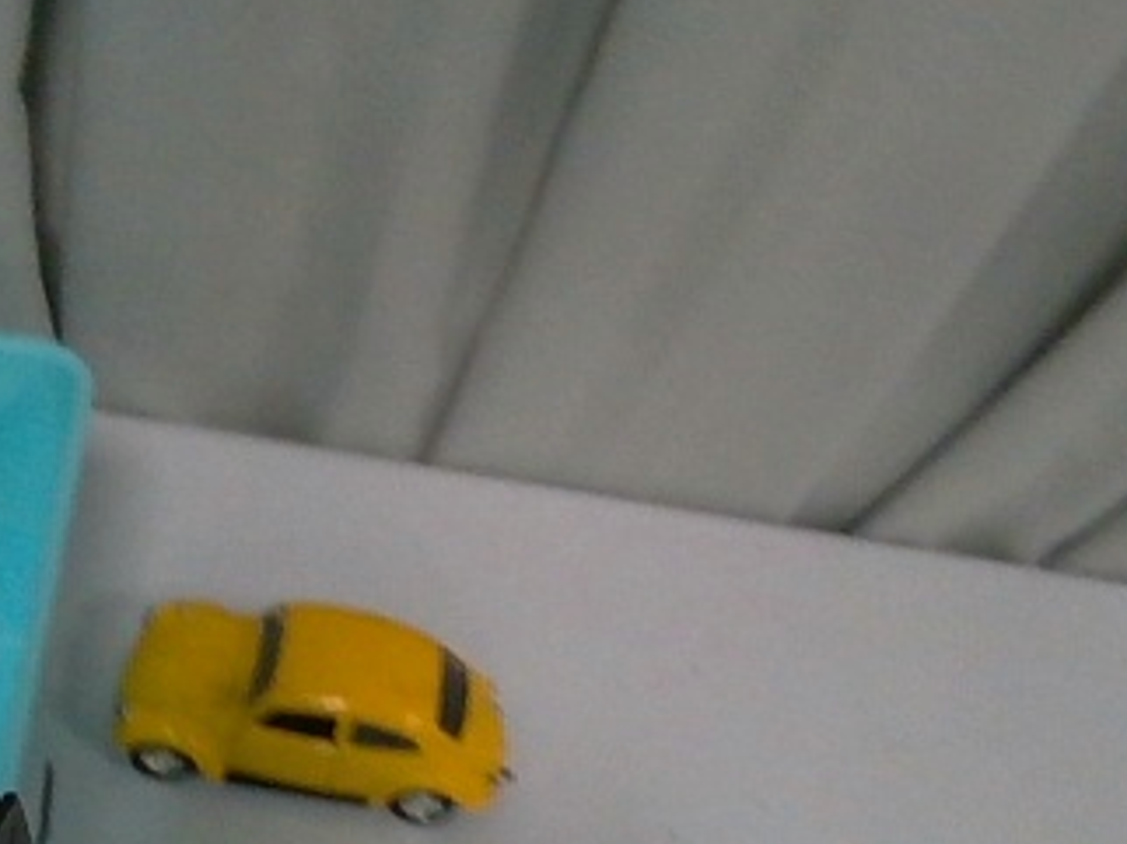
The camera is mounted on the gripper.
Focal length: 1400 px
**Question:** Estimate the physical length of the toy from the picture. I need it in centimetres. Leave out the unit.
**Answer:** 10.2

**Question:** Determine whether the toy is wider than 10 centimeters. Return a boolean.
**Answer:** False

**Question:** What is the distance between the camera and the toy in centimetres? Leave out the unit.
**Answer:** 35.5

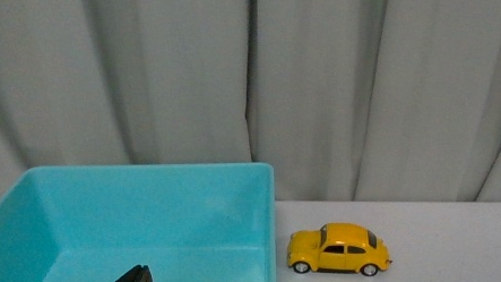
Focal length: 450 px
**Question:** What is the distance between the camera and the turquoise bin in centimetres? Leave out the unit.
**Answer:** 47.2

